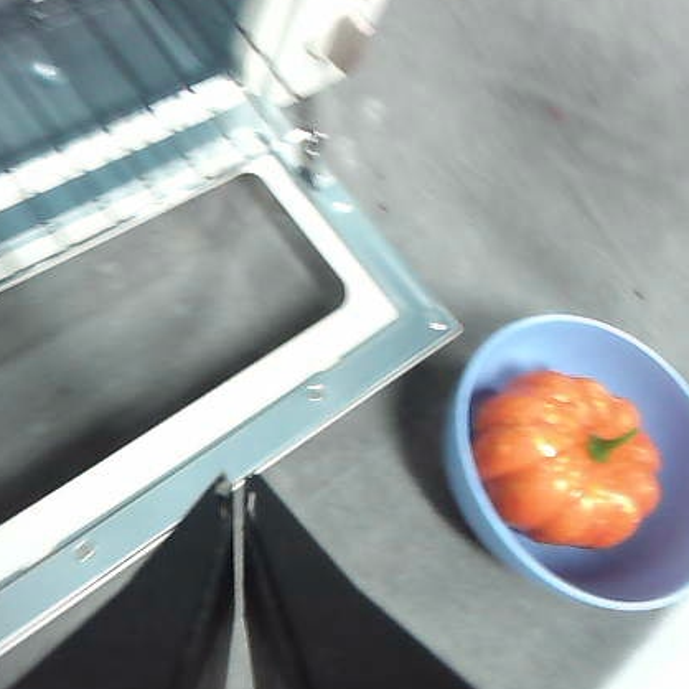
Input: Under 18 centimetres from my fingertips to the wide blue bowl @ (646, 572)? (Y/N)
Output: N.
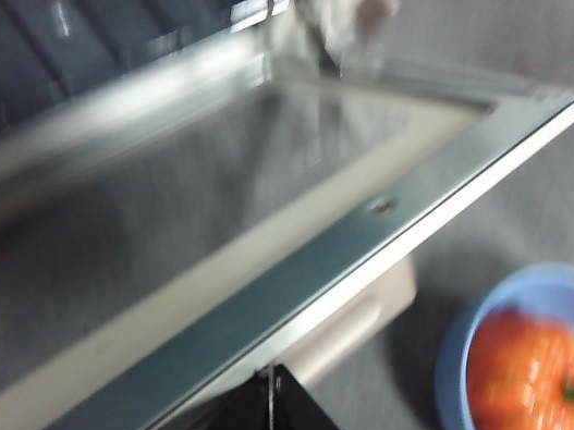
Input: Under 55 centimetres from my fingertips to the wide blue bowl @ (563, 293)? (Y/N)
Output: Y.
